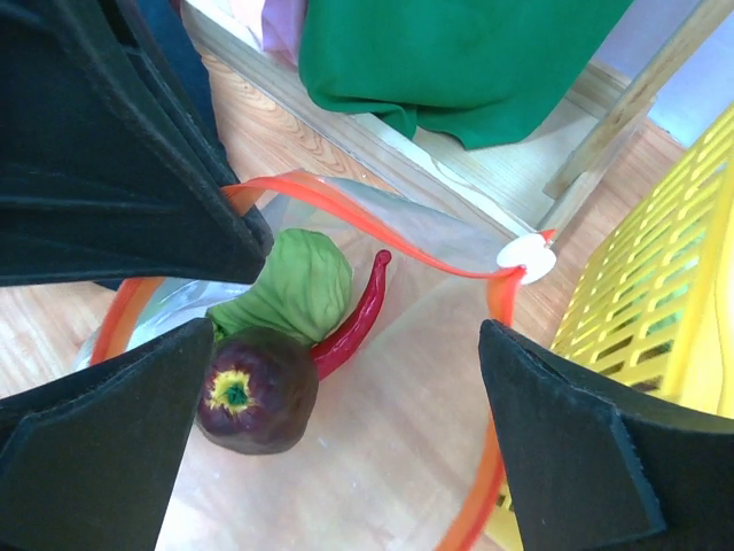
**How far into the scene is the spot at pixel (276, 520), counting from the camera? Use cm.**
31.2

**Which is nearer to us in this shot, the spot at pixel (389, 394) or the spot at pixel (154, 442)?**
spot at pixel (154, 442)

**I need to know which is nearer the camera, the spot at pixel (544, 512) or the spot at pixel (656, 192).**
spot at pixel (544, 512)

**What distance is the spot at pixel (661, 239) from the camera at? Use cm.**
25.0

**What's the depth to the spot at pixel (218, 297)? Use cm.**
15.5

